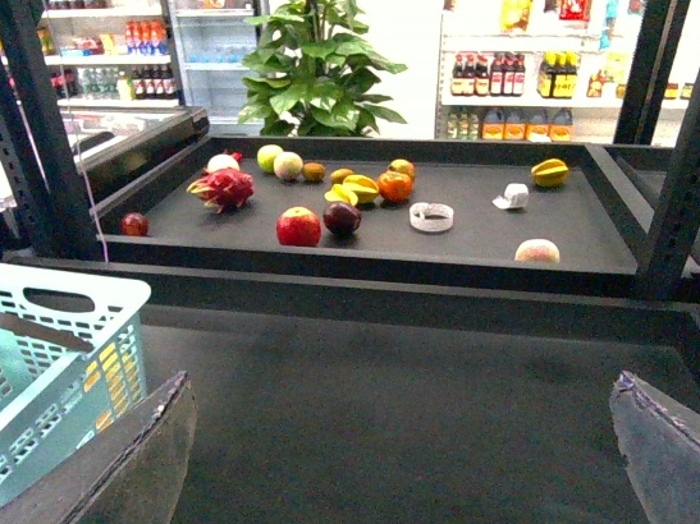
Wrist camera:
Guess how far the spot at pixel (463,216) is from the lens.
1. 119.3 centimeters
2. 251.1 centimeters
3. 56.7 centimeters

1

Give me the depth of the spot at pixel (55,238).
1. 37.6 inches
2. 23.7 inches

1

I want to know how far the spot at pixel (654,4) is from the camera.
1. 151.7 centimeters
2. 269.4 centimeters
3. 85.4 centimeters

1

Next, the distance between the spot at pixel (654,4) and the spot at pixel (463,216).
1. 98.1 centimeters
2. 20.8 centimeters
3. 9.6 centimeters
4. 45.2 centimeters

1

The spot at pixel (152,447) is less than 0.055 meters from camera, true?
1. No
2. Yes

1

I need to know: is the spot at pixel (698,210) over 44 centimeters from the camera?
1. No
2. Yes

2

